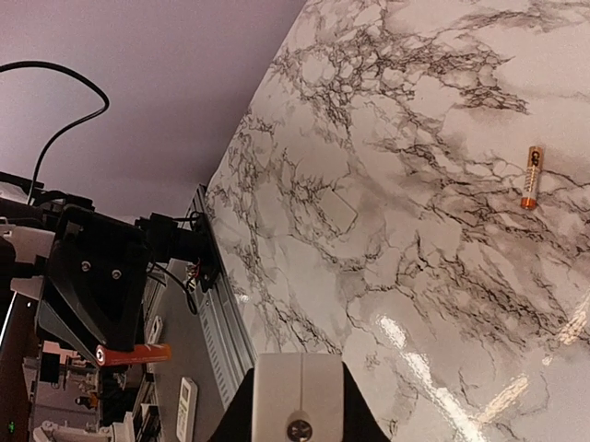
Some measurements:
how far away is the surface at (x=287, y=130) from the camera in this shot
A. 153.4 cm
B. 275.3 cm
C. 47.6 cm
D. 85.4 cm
C
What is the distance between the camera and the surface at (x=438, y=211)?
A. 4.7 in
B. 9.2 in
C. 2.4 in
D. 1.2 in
B
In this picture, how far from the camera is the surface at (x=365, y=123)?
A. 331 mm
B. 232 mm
A
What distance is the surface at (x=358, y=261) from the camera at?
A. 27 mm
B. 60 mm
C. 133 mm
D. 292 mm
D
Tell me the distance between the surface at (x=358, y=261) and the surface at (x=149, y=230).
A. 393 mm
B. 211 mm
A
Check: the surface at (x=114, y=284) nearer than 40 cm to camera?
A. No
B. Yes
B
